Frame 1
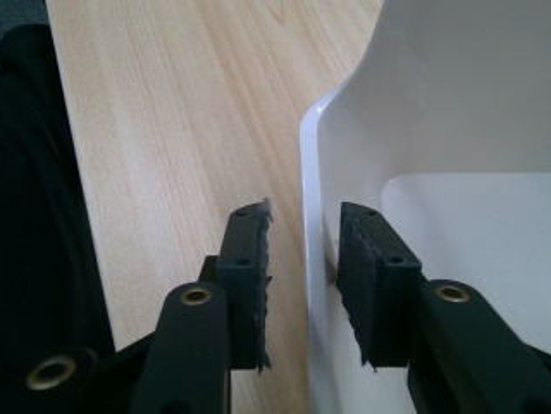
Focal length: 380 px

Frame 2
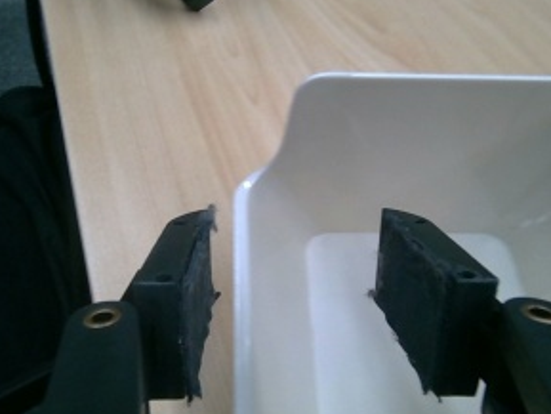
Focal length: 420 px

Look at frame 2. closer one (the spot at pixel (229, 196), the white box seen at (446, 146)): the white box seen at (446, 146)
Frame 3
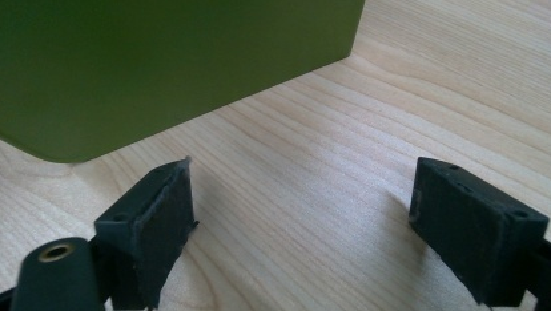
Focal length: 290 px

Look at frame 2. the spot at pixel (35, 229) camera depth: 9.9 in
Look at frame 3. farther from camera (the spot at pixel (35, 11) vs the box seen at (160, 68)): the box seen at (160, 68)
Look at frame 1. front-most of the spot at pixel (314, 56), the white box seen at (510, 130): the white box seen at (510, 130)
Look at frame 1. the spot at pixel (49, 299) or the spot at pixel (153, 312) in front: the spot at pixel (153, 312)
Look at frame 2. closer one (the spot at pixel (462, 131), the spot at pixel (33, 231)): the spot at pixel (462, 131)
